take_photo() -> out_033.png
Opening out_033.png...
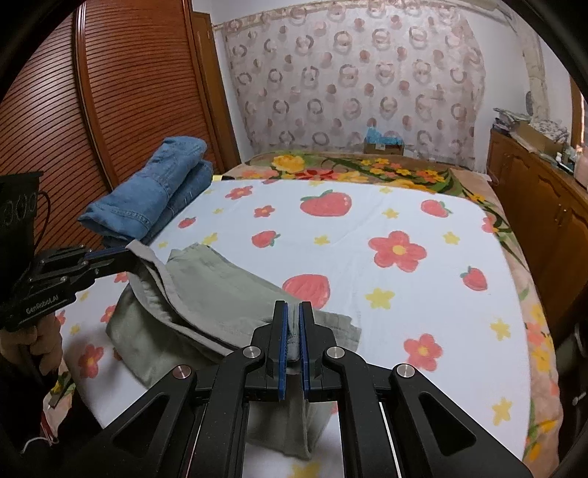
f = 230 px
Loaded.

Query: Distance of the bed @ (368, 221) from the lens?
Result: 29.4cm
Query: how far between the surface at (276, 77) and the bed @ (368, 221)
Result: 201.0cm
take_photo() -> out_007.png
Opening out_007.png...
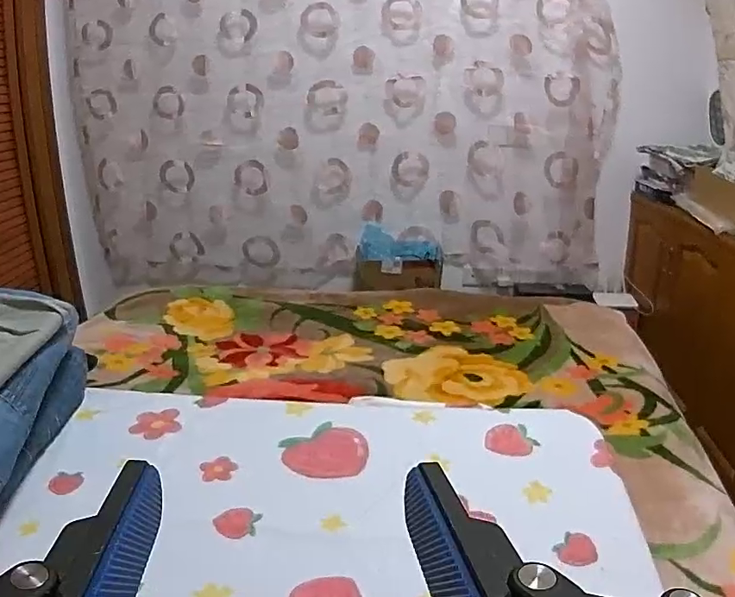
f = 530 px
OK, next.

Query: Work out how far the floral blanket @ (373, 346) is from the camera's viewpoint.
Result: 126.8cm
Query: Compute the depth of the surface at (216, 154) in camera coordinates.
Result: 208.2cm
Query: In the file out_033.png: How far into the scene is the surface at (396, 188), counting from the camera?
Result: 34.9cm
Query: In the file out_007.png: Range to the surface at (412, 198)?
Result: 212.3cm
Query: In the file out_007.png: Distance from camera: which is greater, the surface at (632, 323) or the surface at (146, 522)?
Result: the surface at (632, 323)
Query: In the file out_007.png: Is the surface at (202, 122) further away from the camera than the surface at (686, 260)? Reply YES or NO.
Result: YES
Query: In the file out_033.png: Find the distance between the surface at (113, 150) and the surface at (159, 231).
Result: 65.8cm
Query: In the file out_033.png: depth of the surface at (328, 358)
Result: 7.4cm
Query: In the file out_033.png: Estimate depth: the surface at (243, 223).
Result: 33.3cm
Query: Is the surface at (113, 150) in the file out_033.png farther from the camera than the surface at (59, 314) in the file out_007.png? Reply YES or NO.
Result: YES
